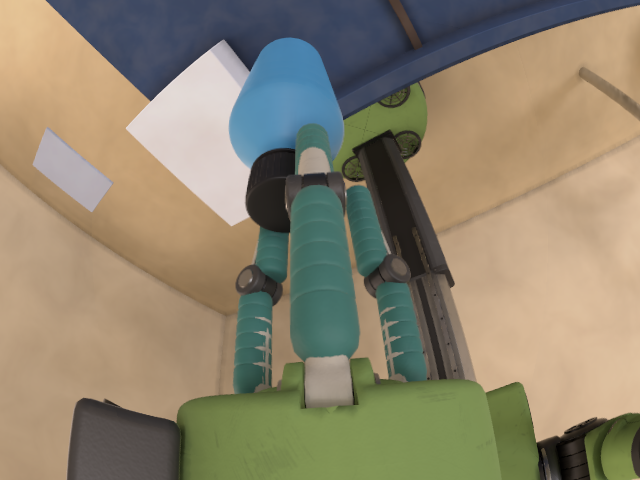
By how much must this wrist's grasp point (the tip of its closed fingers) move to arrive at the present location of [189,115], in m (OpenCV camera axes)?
(-0.192, -0.164, 0.243)

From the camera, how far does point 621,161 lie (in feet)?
3.939

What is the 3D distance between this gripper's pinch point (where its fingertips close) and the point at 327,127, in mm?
38

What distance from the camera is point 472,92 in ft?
3.684

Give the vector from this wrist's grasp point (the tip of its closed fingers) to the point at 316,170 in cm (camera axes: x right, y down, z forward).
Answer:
(0.1, 0.0, -4.6)

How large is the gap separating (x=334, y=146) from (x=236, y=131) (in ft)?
0.175

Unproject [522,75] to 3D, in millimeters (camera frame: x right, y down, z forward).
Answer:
(995, -808, 1019)

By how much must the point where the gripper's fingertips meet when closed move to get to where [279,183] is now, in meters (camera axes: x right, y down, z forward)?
(-0.013, 0.000, -0.026)

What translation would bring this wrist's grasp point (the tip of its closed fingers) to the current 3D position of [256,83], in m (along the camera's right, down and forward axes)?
(-0.032, -0.063, 0.006)

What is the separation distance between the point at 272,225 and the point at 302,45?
0.610 ft

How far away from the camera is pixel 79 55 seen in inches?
31.77

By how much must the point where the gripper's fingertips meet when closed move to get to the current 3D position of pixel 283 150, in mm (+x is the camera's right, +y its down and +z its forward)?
(-14, -17, -14)

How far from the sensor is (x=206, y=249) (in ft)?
6.220

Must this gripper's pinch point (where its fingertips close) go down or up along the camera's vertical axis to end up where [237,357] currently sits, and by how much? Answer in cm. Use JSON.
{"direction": "down", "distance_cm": 6.2}

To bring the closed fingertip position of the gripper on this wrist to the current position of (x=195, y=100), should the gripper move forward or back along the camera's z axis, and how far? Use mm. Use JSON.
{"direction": "forward", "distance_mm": 226}

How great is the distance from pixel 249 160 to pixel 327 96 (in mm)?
54

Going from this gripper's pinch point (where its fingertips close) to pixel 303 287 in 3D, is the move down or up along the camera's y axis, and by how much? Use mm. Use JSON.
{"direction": "down", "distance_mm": 30}

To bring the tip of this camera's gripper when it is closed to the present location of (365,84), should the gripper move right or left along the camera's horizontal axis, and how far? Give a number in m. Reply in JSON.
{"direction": "right", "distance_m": 0.070}

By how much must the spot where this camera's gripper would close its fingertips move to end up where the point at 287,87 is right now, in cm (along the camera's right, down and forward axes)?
(-1.5, -5.5, 0.0)

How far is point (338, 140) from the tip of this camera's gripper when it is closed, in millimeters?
42
